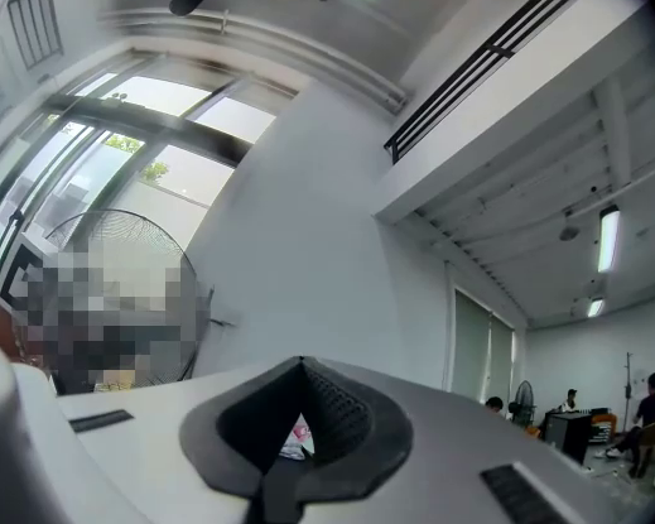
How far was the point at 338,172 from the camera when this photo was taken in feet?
5.52

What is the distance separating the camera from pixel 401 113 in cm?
271.2

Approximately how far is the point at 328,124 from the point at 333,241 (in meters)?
1.53

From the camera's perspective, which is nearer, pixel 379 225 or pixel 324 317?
pixel 324 317

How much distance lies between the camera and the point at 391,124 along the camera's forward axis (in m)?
2.85

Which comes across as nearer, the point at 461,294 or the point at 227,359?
the point at 227,359

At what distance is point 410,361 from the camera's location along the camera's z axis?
1389 mm

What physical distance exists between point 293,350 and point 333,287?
47.9 cm

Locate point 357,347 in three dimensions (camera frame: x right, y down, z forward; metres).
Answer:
(0.207, 0.567, 1.199)

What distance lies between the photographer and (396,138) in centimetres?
220.1

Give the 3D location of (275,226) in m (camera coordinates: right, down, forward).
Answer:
(-0.334, -0.232, 1.198)

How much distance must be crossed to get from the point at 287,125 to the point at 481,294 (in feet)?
11.14

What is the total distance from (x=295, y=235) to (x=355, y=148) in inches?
55.97

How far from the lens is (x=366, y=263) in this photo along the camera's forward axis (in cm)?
147.1

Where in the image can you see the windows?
(155,124)

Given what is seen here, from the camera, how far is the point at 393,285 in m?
1.54

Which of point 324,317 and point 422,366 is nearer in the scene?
point 324,317

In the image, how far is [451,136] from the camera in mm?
1107
